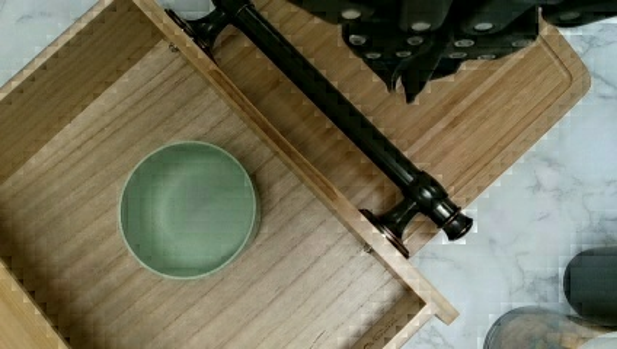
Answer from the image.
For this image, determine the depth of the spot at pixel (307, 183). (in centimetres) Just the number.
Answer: 33.5
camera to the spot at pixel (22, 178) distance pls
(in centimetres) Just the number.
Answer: 42.6
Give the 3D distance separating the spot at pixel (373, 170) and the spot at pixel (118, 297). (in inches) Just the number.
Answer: 10.2
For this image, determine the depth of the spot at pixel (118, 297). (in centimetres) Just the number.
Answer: 40.7
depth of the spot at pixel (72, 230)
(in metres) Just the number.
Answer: 0.416
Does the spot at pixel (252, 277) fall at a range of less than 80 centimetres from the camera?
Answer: Yes
